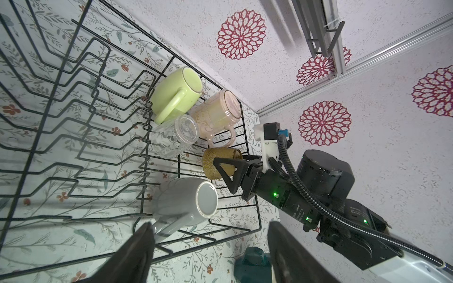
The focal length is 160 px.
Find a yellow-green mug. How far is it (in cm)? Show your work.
Pixel: (177, 93)
Edges: (155, 113), (198, 75)
Span in pixels = √((198 − 155)² + (113 − 75)²) = 57 px
True span ≈ 11.5 cm
Depth = focal length × true span / span in pixels = 160 × 11.5 / 57 = 32.3 cm
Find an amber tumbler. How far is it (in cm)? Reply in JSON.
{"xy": [224, 152], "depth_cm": 36.8}
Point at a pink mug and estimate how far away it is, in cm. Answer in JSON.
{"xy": [216, 115], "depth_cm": 37.0}
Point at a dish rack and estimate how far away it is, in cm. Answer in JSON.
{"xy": [63, 139], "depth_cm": 23.7}
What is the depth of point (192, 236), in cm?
33.8
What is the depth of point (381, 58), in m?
0.635
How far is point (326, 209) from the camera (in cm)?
22.2
